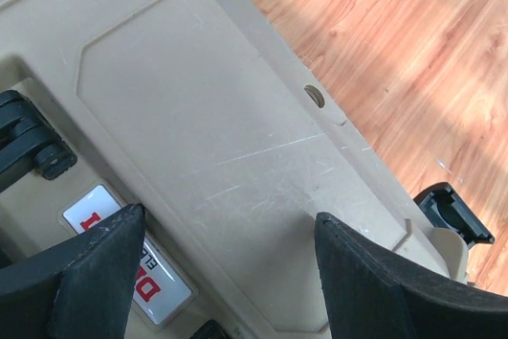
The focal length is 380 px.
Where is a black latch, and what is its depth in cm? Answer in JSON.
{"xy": [444, 207], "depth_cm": 24.9}
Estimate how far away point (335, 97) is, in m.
0.41
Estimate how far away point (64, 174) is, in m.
0.14
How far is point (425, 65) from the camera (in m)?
0.45
